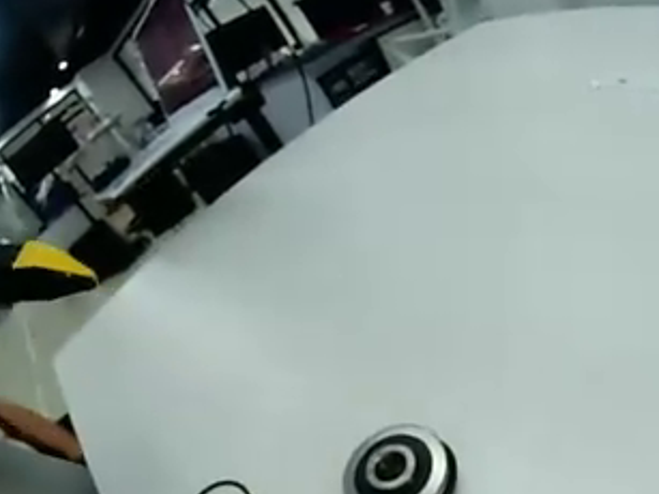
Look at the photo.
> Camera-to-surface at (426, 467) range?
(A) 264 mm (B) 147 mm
B
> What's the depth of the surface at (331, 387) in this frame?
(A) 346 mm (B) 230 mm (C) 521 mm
B
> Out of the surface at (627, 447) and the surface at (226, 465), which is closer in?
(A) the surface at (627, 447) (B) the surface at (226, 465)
A
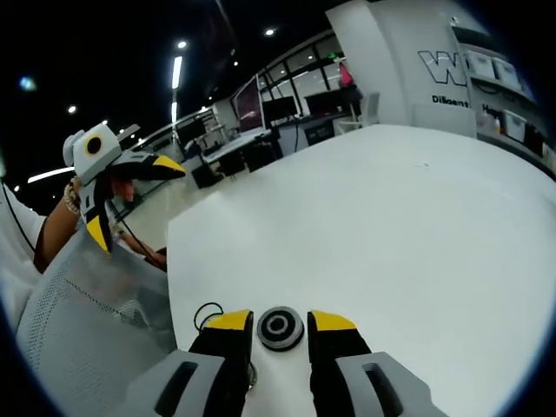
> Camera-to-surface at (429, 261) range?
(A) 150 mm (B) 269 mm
A
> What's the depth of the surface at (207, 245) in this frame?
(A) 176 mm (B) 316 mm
B
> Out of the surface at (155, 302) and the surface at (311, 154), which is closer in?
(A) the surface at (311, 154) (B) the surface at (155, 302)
B
